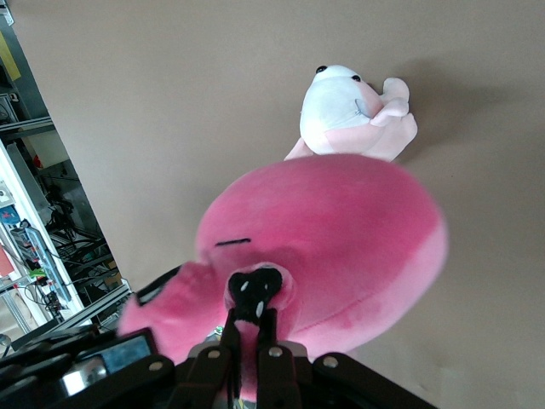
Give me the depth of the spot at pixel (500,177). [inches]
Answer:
17.5
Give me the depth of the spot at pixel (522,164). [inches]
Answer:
16.6
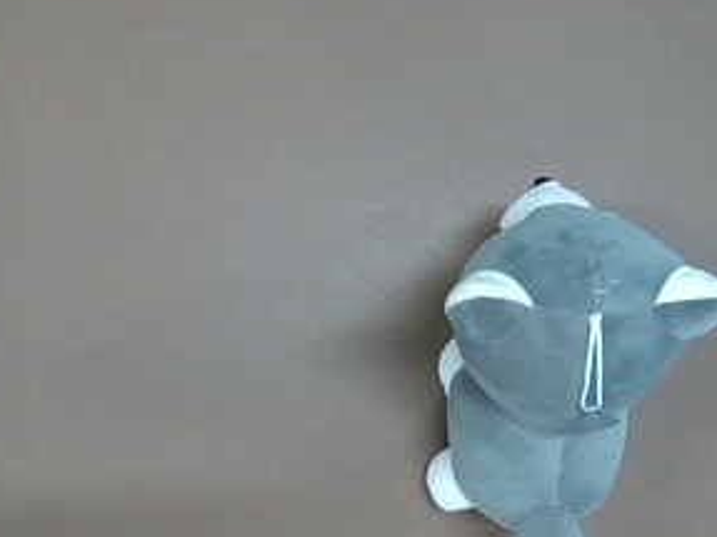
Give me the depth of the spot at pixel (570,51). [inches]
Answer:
25.1
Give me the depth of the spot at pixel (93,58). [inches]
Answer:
24.1
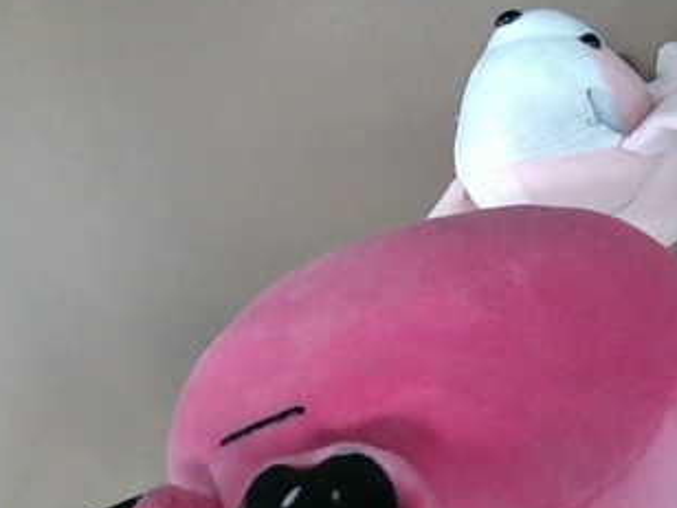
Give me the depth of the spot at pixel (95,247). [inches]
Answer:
39.7
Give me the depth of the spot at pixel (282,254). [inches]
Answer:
31.6
